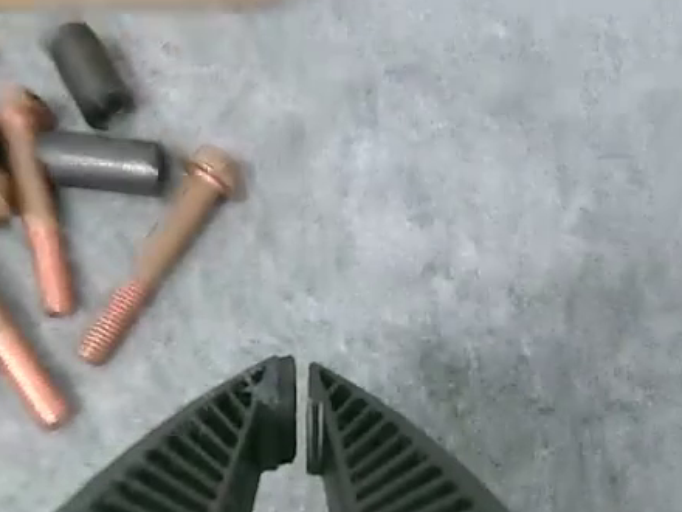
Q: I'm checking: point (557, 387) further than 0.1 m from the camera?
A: Yes.
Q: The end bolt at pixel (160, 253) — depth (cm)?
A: Estimated at 21.2 cm.
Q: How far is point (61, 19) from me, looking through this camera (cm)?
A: It's 25.6 cm away.
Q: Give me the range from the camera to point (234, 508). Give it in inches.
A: It's roughly 3.9 in from the lens.
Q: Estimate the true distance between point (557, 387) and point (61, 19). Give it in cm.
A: That's roughly 21.3 cm.
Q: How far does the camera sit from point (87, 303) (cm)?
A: Maybe 21.3 cm.
